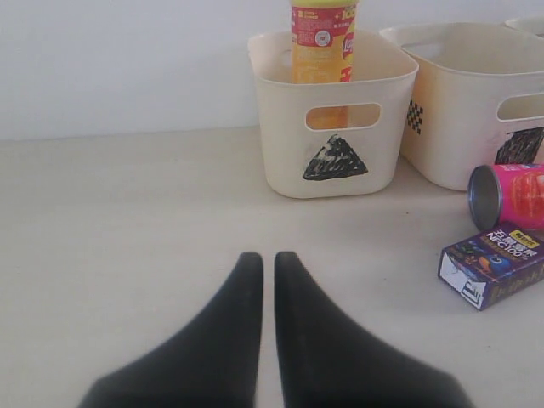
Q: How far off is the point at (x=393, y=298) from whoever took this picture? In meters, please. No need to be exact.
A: 0.36 meters
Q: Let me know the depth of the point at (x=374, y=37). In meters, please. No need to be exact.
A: 0.57 meters
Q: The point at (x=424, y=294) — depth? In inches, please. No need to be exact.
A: 14 inches
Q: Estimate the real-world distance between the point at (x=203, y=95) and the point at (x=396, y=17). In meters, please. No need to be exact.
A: 0.31 meters
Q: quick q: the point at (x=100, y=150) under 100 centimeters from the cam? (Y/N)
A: Y
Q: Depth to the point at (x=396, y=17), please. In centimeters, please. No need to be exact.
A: 61 centimeters
